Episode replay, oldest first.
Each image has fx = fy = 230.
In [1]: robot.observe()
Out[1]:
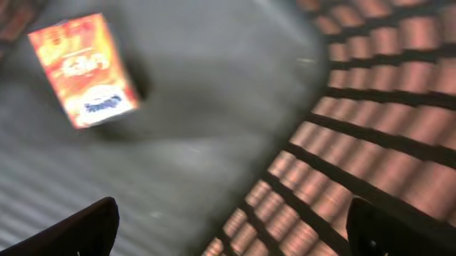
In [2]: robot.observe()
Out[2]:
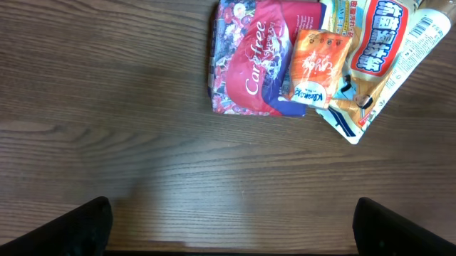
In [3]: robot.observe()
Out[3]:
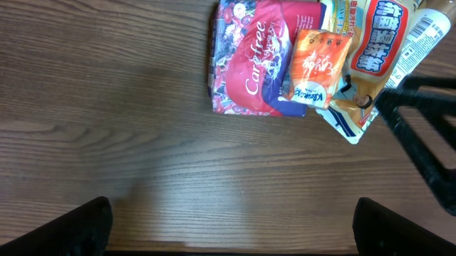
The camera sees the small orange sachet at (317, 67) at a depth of 0.23 m.
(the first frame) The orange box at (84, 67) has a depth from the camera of 0.17 m.
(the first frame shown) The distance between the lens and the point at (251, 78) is 0.22 m.
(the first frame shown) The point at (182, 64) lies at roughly 0.21 m from the camera.
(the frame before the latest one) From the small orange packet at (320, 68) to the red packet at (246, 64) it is 0.08 m.
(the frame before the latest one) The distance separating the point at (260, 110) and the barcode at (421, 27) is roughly 0.22 m.
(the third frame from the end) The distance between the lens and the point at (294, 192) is 0.19 m.
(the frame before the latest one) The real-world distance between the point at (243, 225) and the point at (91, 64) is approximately 0.33 m.
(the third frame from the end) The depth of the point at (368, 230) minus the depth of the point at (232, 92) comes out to -0.15 m.
